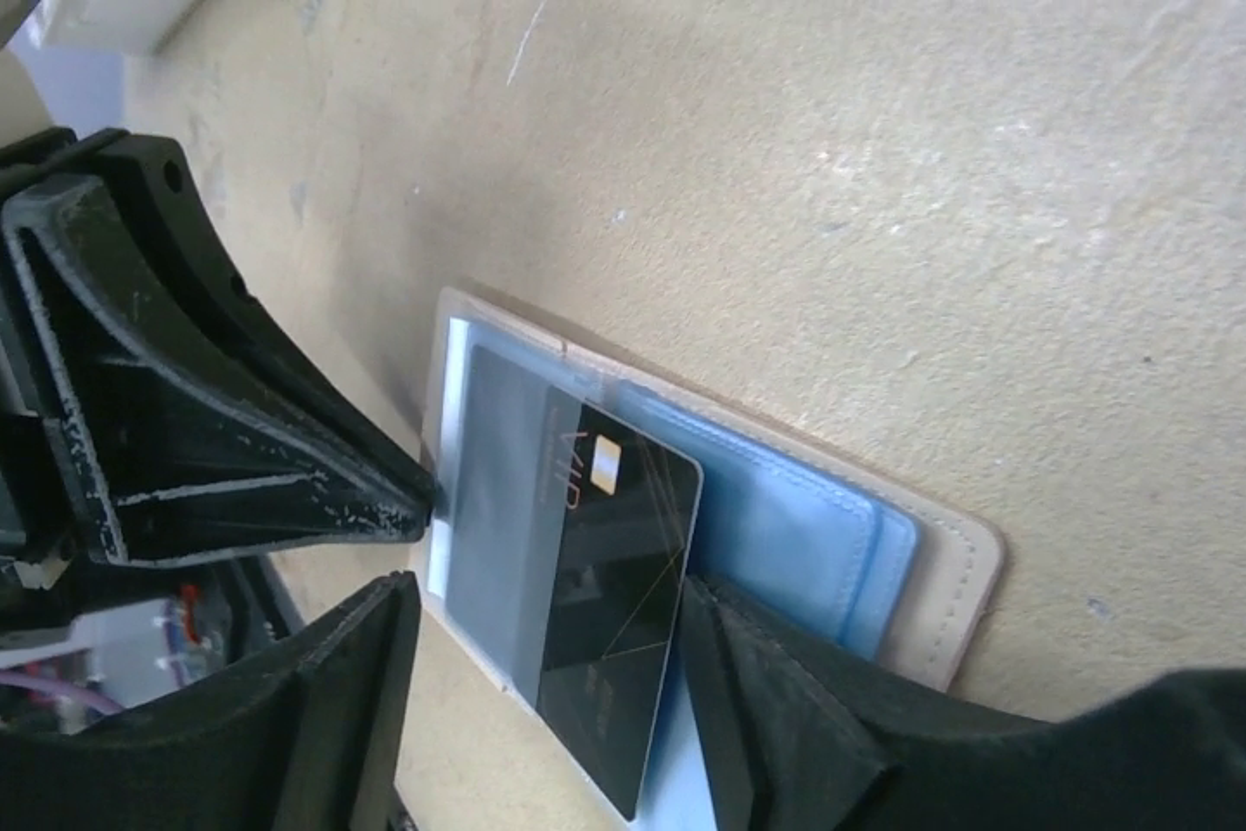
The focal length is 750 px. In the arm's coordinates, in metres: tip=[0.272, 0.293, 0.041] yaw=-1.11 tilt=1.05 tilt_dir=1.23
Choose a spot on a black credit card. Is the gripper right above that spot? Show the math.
Black credit card: at (620, 480)
Spot straight below the gripper: (630, 538)
Gap right in the picture ≈ -0.003 m
Gap up in the picture ≈ 0.012 m
Picture right, in the arm's axes = (cos(yaw), sin(yaw)) = (cos(-1.11), sin(-1.11)) = (0.445, -0.896)
Picture up, in the arm's axes = (-sin(yaw), cos(yaw)) = (0.896, 0.445)
Move = gap right · picture right + gap up · picture up = -0.003 · (0.445, -0.896) + 0.012 · (0.896, 0.445) = (0.009, 0.008) m
New position = tip + move = (0.272, 0.293) + (0.009, 0.008) = (0.281, 0.301) m
Distance to move = √(0.009² + 0.008²) = 0.012 m
Lined up (within 0.02 m)? 0.012 < 0.02, so yes
